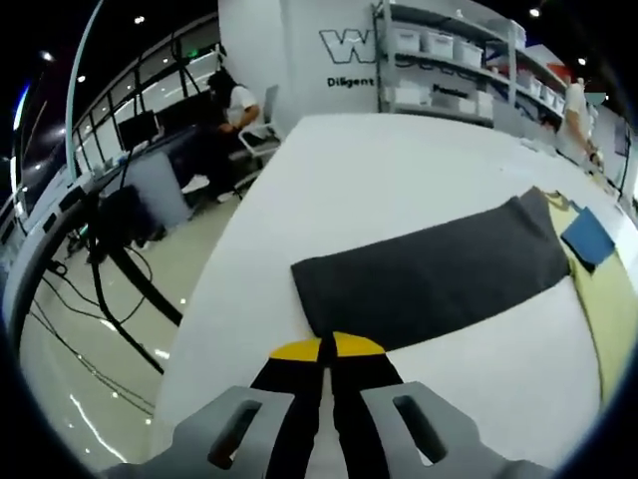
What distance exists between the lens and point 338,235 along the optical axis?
0.673 ft

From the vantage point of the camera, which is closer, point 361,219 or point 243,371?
point 243,371

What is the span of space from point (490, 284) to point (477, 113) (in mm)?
2497

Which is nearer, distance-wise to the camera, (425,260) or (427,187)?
(425,260)

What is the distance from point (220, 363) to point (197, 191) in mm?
1911

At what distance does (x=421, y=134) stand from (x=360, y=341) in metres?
0.582

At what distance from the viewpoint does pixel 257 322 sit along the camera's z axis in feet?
0.462

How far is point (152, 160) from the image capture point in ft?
3.867

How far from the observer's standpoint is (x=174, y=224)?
5.211 feet

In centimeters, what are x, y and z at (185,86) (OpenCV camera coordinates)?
(-203.8, -225.7, 201.3)

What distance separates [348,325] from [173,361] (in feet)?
0.454

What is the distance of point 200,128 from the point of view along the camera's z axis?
142.9 cm

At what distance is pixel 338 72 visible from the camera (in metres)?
1.829

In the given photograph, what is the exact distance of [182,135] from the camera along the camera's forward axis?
1.341 m

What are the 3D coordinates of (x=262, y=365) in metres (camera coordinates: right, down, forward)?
(-0.039, 0.082, 0.116)

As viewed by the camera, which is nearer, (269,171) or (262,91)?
(269,171)

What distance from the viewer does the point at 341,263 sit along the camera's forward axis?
17.2 centimetres

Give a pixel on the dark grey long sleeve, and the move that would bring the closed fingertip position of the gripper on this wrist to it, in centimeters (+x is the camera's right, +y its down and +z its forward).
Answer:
[434, 270], offset (9.1, -2.5, 2.7)
